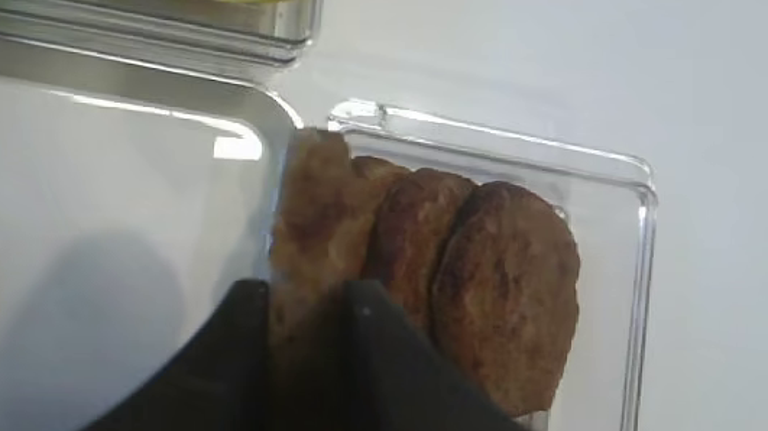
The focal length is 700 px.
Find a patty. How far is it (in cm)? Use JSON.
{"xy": [415, 214], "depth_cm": 24.7}
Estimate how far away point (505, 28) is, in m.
0.33
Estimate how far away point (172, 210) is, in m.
0.29
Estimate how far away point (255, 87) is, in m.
0.28
